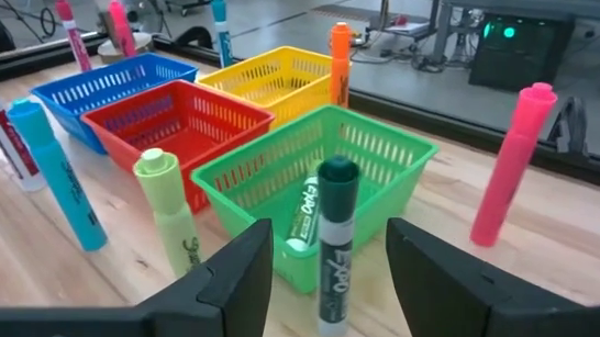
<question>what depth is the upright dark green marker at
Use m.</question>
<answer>0.163</answer>
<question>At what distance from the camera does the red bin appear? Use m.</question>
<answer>0.404</answer>
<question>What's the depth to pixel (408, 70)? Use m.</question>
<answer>2.865</answer>
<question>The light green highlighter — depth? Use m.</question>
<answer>0.162</answer>
